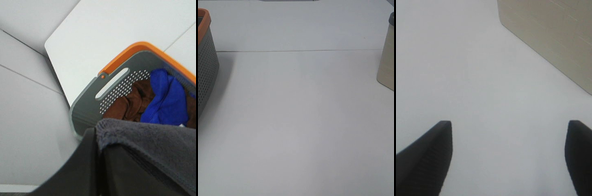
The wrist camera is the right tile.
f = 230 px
What left/right and up/down correction puts the beige basket seen at (578, 34) dead ahead of the jaws? Round it.
right: 11 cm, up: 1 cm
Would the hand remain short of the beige basket seen at (578, 34) following a 40 cm forward move along its axis?
nope
